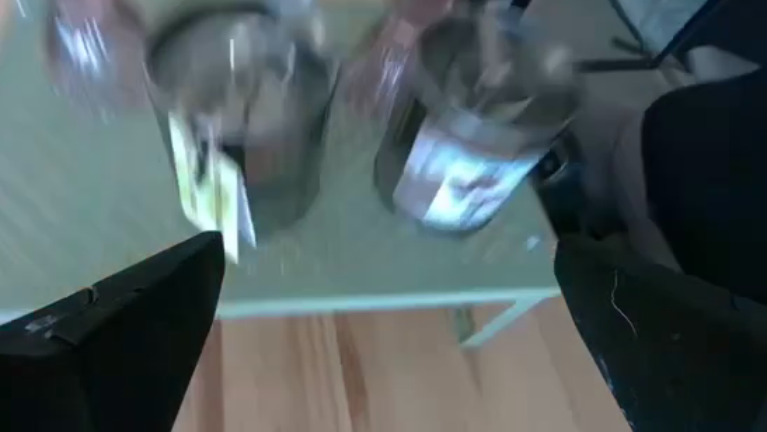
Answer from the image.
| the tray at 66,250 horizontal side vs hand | Left. |
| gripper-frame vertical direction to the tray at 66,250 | Down. |
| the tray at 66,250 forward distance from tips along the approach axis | 86 mm. |
